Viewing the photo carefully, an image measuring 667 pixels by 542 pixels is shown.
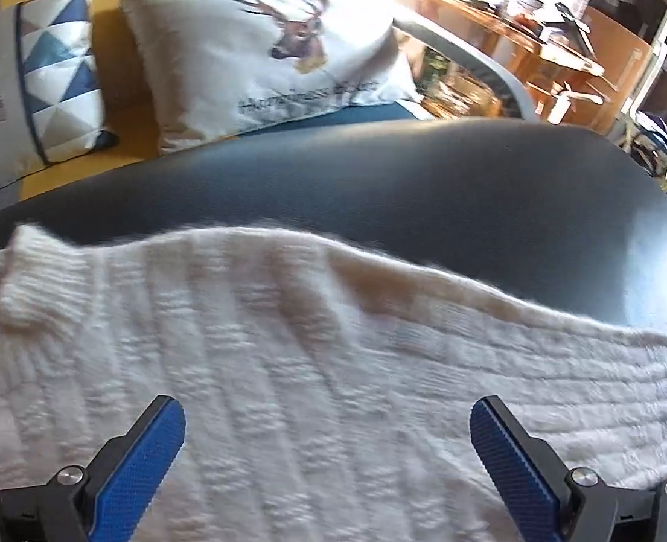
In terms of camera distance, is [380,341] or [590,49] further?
[590,49]

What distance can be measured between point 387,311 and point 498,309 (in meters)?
0.064

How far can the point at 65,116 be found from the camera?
1.387ft

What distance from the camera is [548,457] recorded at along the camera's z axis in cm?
6.9

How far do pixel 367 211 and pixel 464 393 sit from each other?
4.68 inches

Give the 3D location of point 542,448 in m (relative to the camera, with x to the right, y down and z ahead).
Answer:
(0.051, 0.042, 0.072)

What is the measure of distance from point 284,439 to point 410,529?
5.9cm

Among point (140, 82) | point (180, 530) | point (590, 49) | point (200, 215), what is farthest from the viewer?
point (590, 49)

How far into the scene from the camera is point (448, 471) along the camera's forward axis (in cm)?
12.5

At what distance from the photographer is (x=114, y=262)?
147 mm

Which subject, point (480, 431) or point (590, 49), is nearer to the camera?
point (480, 431)

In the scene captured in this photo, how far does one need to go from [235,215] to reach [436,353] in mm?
127

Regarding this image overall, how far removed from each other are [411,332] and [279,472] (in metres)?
0.082

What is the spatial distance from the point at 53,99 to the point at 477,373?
2.053 feet

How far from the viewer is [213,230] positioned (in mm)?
166

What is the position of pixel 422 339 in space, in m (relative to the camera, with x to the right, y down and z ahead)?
(0.039, 0.030, 0.158)

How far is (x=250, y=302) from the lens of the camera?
5.97 inches

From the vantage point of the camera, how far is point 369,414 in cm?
13.4

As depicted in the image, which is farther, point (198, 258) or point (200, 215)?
point (200, 215)

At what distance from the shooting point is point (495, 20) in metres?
0.775

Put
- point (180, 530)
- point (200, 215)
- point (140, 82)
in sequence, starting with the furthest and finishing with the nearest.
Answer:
1. point (140, 82)
2. point (200, 215)
3. point (180, 530)

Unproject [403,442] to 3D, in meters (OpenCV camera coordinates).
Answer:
(0.027, 0.065, 0.130)

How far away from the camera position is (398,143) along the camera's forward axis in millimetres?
272
